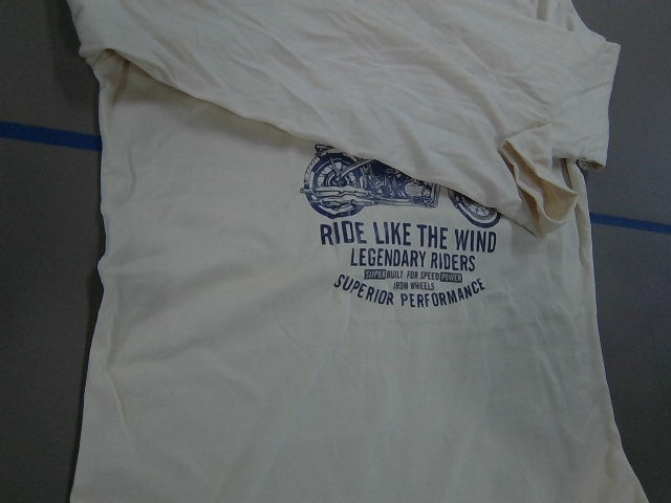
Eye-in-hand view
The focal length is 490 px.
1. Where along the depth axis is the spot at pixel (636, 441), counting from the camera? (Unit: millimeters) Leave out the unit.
428
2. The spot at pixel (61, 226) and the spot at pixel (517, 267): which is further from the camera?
spot at pixel (517, 267)
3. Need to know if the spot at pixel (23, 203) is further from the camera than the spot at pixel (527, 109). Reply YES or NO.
NO.
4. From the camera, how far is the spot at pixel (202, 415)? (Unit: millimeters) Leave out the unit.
286
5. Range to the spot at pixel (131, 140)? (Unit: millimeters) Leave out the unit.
301
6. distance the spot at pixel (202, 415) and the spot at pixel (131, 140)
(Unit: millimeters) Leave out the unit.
172
